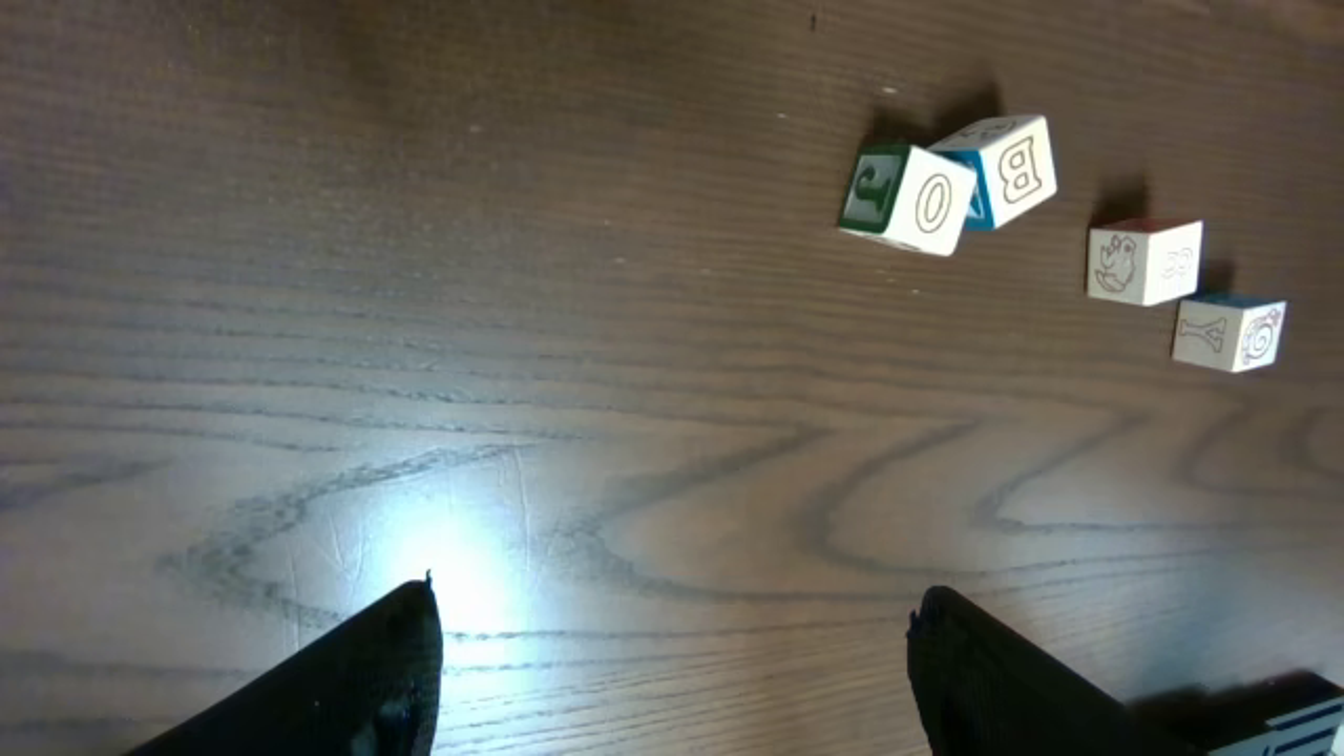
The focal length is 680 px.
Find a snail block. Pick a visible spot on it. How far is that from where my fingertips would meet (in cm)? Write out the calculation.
Where the fingertips would meet: pixel (670, 620), depth ≈ 9.5 cm
Snail block: pixel (1229, 326), depth ≈ 30.9 cm
Forward = object depth - fingertip depth = 30.9 - 9.5 = 21.4 cm
Right of the fingertips ≈ 25.4 cm
Down from the fingertips ≈ -5.8 cm
Distance = sqrt(forward^2 + right^2 + down^2) = sqrt(21.4^2 + 25.4^2 + (-5.8)^2) = 33.7 cm
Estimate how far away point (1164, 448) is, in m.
0.355
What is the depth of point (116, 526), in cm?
19.0
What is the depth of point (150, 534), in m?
0.194
